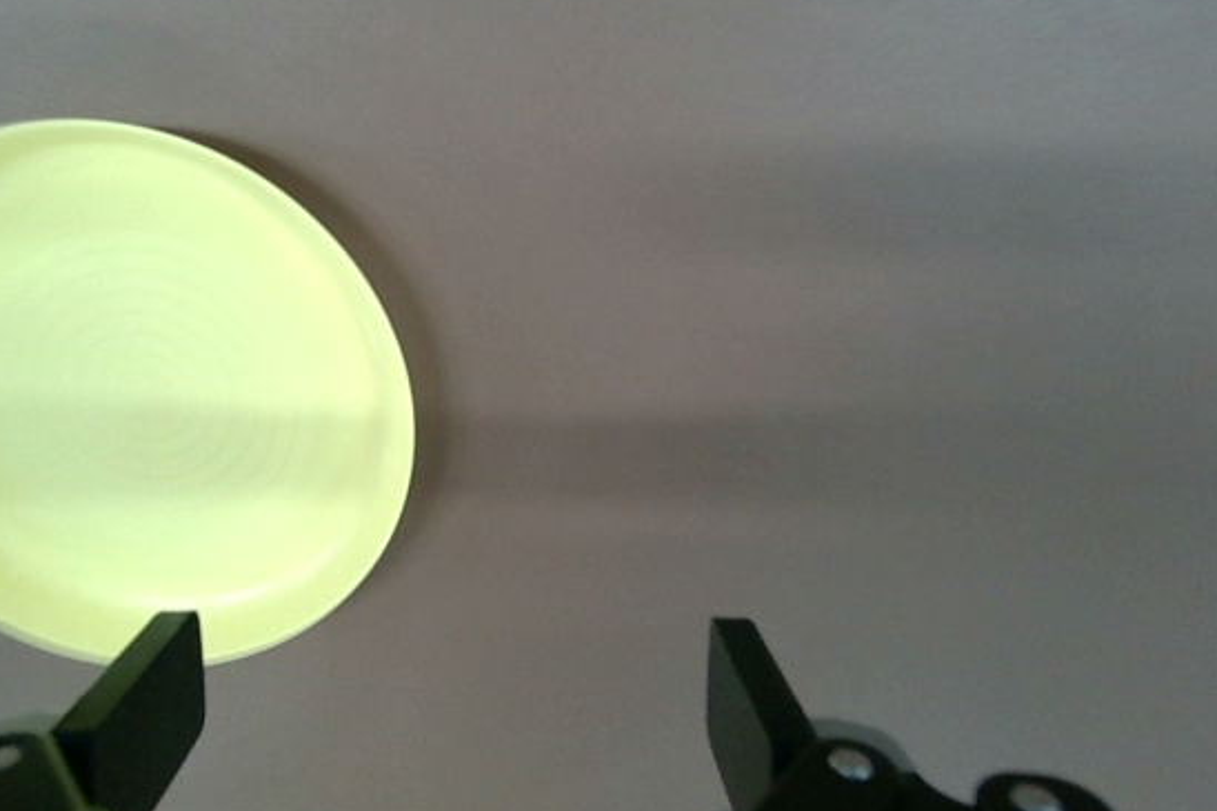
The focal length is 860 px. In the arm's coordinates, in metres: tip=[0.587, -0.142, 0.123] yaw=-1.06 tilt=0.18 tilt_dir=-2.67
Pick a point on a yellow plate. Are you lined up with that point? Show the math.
Yellow plate: at (107, 378)
Spot straight below the gripper: (486, 395)
Gap right in the picture: about -0.125 m
Gap up in the picture: about 0.008 m
Picture right, in the arm's axes = (cos(yaw), sin(yaw)) = (cos(-1.06), sin(-1.06)) = (0.489, -0.872)
Picture up, in the arm's axes = (-sin(yaw), cos(yaw)) = (0.872, 0.489)
Move = gap right * picture right + gap up * picture up = -0.125 * (0.489, -0.872) + 0.008 * (0.872, 0.489) = (-0.054, 0.113) m
New position = tip + move = (0.587, -0.142) + (-0.054, 0.113) = (0.533, -0.029) m
Length of the move = sqrt((-0.054)^2 + 0.113^2) = 0.125 m
Lined up (within 0.02 m)? 0.125 >= 0.02, so no
